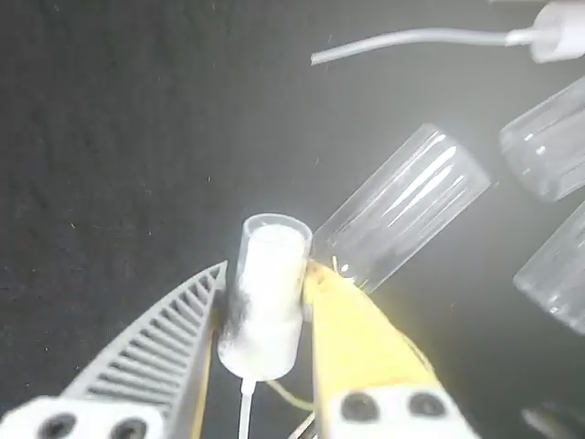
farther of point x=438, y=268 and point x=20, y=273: point x=20, y=273
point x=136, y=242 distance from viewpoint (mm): 267
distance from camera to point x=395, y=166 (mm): 226
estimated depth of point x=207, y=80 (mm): 236
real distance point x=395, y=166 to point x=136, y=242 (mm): 166
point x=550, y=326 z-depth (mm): 239
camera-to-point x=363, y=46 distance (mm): 215
